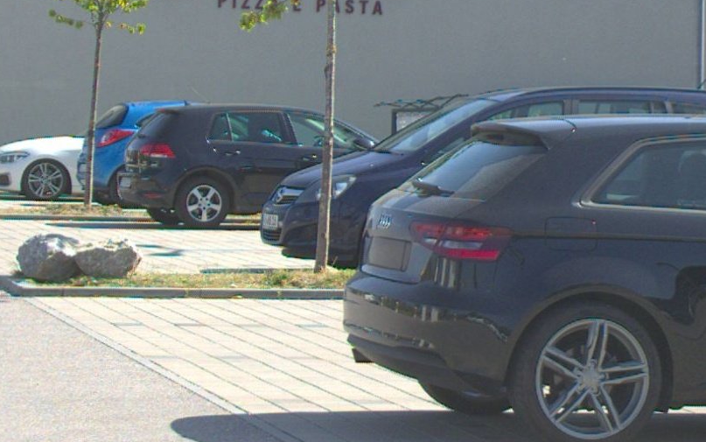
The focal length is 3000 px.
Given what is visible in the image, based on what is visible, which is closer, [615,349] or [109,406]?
[615,349]

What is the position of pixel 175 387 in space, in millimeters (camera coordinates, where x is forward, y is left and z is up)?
(15432, 915, -850)

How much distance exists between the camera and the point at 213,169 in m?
34.6

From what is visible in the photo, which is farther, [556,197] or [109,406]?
[109,406]

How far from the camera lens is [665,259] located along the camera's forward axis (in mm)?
12456

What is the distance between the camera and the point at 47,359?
17082 mm

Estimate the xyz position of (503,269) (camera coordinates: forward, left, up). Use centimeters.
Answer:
(1238, -62, -20)

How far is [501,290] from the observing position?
1243cm

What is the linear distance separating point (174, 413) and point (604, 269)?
260 centimetres

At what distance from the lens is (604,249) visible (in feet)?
40.6

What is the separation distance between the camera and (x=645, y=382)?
40.8 feet

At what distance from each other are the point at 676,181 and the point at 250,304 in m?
8.37

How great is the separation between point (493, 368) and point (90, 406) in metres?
2.85

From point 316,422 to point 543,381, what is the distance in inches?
72.4

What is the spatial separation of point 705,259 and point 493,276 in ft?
2.99

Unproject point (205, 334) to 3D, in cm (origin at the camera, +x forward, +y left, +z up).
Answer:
(1889, 93, -71)

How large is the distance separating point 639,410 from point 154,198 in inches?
909

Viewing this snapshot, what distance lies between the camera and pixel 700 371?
41.2ft

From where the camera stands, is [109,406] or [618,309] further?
[109,406]

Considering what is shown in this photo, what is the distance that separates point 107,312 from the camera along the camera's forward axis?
20868 mm

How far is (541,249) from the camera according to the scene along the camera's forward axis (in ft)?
40.9
